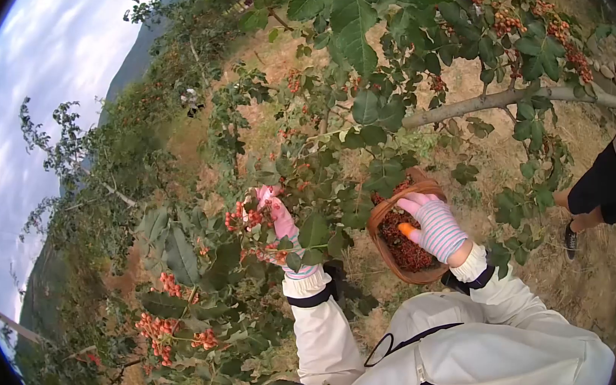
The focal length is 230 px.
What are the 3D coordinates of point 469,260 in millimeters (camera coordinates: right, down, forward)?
(241, 104, 277)

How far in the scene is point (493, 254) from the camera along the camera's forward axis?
0.233 m

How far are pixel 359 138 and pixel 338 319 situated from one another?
0.273 meters

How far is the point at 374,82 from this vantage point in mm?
373

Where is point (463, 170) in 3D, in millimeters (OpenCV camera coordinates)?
(289, -39, 361)

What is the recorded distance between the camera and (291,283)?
31.9 centimetres

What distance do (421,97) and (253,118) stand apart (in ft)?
11.892

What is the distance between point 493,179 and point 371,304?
4.597ft

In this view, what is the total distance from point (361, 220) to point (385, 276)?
1.242 m

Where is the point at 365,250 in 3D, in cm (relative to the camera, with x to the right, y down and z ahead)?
(38.7, 39.9, 152.2)

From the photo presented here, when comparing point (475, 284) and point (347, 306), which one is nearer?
point (475, 284)

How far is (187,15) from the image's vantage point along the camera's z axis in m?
0.940

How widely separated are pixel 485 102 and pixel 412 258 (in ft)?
2.019

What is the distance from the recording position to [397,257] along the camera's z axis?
79.7 cm

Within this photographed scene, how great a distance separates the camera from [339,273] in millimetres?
366

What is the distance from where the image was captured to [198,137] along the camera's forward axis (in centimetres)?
447.0

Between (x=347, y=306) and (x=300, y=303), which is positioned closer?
(x=300, y=303)

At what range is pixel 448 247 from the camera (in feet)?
0.982

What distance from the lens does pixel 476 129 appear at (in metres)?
0.321

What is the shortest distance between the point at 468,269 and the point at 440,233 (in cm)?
7.6
